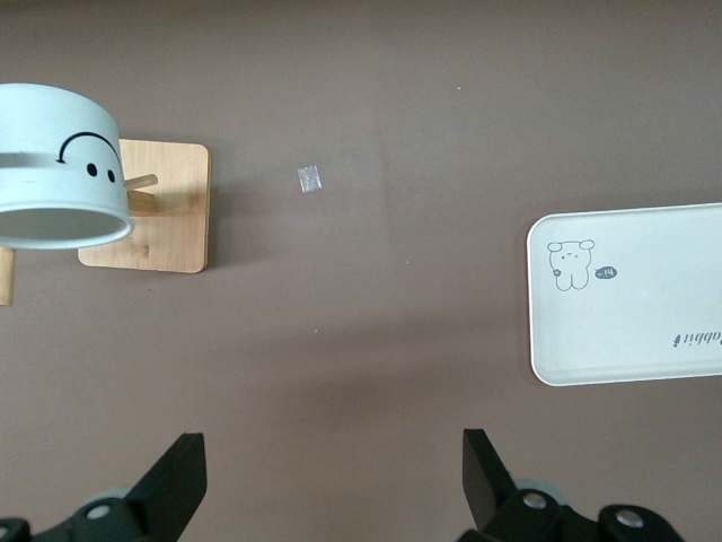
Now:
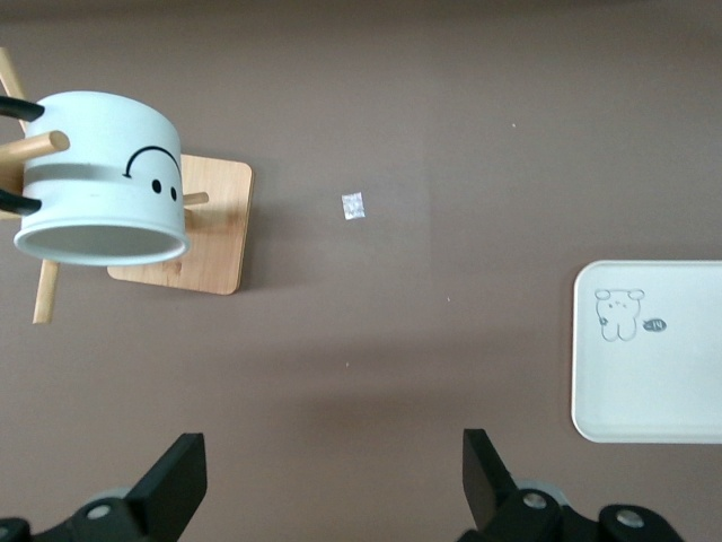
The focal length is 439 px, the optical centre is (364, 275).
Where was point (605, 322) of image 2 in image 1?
[558, 273]
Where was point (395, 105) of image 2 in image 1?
[342, 76]
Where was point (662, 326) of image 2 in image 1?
[613, 273]
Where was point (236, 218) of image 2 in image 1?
[197, 198]
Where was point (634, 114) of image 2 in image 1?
[576, 68]
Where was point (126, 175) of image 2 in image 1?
[60, 161]
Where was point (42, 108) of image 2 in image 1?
out of view
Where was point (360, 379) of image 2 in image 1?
[329, 344]
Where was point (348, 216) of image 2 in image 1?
[305, 189]
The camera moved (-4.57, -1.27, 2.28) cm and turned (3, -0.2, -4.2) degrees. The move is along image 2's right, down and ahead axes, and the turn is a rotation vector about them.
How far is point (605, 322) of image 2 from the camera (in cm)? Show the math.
In image 1: (558, 273)
Lens distortion: small
With the camera's turn undone = (558, 273) rotated by (-3, 0.2, 4.2) degrees = (559, 310)
Shift in x = 559 - 605 = -46 px
Pixels from centre = 559 - 364 = 195 px
Depth = (focal length × move right - pixels from centre × move ahead) / shift = (439 × (-4.57) - 195 × 2.28) / (-46) = (-2006.23 - 444.6) / (-46) = -2450.83 / (-46) = 53.3 cm
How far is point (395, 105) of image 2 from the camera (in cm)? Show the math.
In image 1: (342, 76)
Lens distortion: small
With the camera's turn undone = (342, 76) rotated by (-3, 0.2, 4.2) degrees = (357, 102)
Shift in x = 357 - 395 = -38 px
Pixels from centre = 357 - 364 = -7 px
Depth = (focal length × move right - pixels from centre × move ahead) / shift = (439 × (-4.57) - (-7) × 2.28) / (-38) = (-2006.23 - (-15.96)) / (-38) = -1990.27 / (-38) = 52.4 cm
